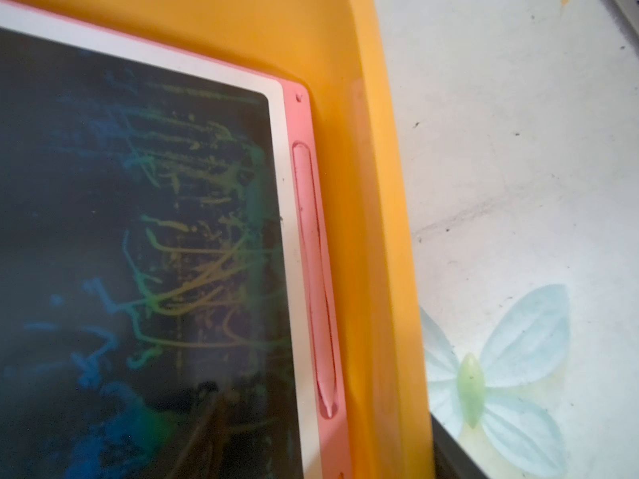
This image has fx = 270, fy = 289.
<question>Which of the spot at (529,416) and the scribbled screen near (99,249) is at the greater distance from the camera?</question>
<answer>spot at (529,416)</answer>
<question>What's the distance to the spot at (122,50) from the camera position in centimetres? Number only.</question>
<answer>10.3</answer>
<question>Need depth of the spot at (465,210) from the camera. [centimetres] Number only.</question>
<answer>15.4</answer>
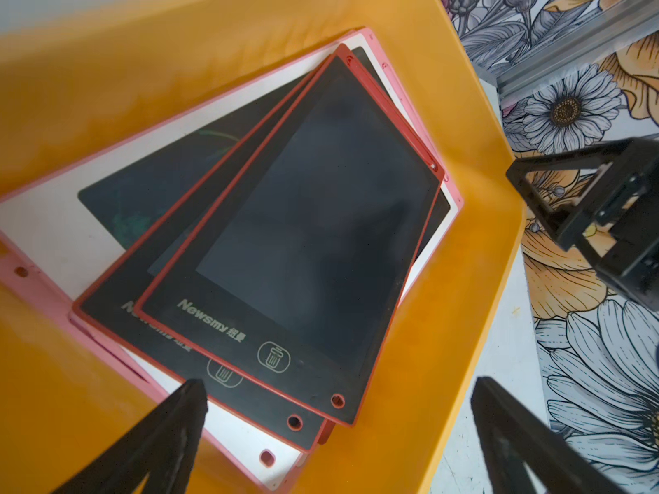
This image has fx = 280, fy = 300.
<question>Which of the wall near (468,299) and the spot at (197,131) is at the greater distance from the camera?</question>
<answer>wall near (468,299)</answer>
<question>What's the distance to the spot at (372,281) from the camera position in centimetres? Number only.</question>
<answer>21.0</answer>
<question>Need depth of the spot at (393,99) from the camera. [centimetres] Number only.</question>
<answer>25.2</answer>
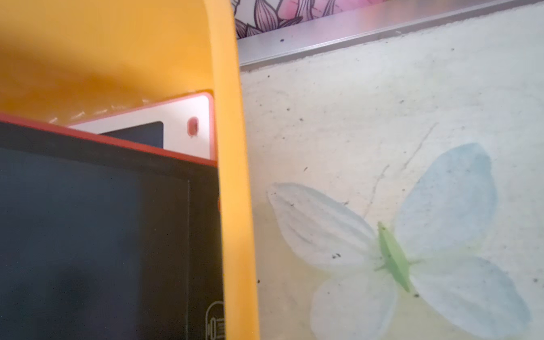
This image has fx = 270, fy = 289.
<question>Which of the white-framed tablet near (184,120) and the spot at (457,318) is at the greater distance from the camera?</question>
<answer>white-framed tablet near (184,120)</answer>
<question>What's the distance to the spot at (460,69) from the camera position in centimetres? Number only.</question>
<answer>16.2</answer>
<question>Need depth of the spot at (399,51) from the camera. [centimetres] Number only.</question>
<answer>17.2</answer>
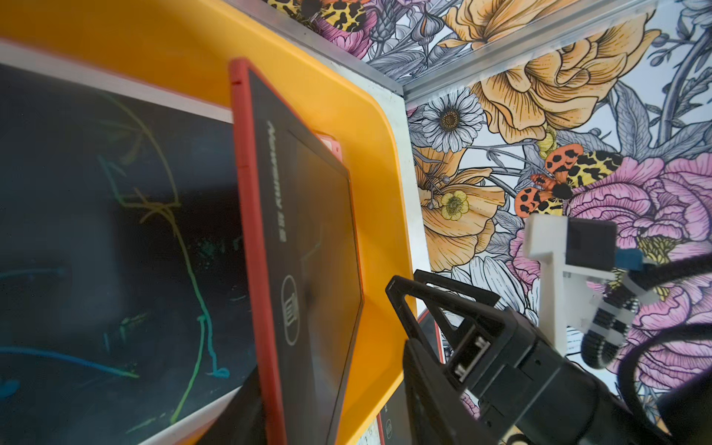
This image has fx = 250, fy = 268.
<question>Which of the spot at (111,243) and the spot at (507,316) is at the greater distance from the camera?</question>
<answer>spot at (507,316)</answer>
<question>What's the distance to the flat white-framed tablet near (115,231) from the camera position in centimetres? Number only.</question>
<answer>12.5</answer>
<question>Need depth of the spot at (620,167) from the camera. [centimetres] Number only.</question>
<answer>38.7</answer>
